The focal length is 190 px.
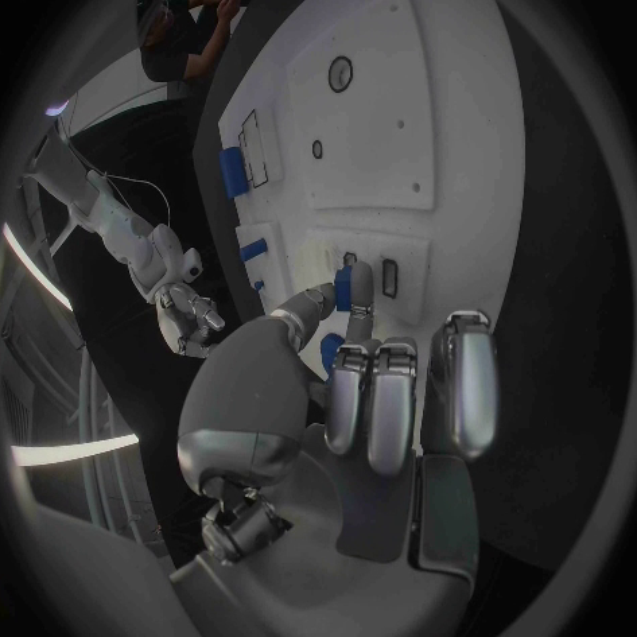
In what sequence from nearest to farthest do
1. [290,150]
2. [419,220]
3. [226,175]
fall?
[419,220] < [290,150] < [226,175]

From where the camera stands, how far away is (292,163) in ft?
0.530

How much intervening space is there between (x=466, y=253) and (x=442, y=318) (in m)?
0.041

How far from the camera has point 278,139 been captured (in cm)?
16.0

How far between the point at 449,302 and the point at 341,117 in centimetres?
12.5

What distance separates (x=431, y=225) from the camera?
0.096 meters

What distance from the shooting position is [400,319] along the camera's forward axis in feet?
0.471

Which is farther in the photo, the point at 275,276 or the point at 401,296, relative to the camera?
the point at 275,276

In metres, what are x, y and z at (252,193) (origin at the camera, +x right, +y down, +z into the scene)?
(-0.099, -0.151, 0.242)

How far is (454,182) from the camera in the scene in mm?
74

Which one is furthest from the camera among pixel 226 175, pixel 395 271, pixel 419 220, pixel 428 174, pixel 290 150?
pixel 226 175

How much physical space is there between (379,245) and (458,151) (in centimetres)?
7.2

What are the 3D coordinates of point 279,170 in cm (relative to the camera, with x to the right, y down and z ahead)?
(-4.2, -12.9, 17.3)

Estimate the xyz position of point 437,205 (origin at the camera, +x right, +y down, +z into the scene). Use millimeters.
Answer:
(70, -54, 88)

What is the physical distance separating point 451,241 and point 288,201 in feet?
0.547

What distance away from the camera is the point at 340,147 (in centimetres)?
11.0

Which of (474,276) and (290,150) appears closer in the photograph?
(474,276)

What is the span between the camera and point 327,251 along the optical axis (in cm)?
16.6

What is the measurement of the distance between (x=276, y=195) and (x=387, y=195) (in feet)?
0.491

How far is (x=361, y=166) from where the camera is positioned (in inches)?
4.15

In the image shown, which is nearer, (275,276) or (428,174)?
(428,174)

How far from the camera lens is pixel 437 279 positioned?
4.19 inches
